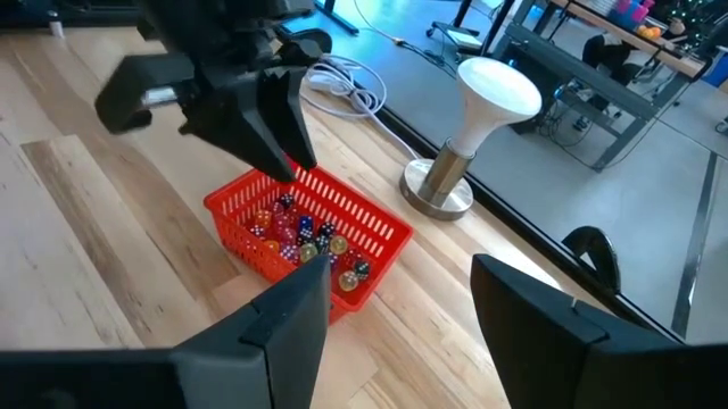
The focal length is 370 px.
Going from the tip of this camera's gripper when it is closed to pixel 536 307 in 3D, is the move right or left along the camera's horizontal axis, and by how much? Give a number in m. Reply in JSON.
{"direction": "right", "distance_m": 0.022}

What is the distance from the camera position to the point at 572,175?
2.51m

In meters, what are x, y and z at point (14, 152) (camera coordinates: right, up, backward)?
(-0.326, 0.047, -0.331)

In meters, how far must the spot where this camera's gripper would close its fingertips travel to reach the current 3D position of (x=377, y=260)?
0.26

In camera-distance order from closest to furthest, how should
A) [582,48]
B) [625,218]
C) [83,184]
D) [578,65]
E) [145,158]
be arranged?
[83,184], [145,158], [625,218], [578,65], [582,48]

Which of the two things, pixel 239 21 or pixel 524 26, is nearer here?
pixel 239 21

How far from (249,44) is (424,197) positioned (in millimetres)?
274

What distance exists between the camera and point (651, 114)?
260.9 centimetres

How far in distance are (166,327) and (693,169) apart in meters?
4.36

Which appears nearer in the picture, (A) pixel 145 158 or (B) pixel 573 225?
(A) pixel 145 158

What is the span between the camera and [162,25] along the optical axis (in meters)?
0.23

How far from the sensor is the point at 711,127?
444.4 cm

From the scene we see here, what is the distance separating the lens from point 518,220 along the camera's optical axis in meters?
0.49

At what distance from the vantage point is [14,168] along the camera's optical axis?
0.32 m

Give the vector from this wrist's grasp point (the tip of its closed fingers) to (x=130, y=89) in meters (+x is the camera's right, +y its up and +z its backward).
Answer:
(-0.132, 0.076, -0.074)

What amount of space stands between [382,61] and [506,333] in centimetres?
310.1

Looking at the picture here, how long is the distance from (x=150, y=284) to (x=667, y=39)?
10.450 feet

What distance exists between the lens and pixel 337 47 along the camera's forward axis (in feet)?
9.47

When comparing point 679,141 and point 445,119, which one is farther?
point 679,141

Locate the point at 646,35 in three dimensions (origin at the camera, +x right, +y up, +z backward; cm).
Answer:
(178.3, 109.2, -236.1)

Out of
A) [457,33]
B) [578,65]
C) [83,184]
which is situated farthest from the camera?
[457,33]

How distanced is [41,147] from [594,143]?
3.40 meters

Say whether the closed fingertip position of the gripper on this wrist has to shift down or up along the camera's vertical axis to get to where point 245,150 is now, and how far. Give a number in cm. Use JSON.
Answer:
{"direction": "up", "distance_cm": 5.6}

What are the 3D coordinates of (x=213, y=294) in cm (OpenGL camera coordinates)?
(-13.0, -7.5, -30.1)

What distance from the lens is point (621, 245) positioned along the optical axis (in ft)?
6.85

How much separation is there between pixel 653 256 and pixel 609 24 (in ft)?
4.96

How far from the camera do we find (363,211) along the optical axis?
0.36 metres
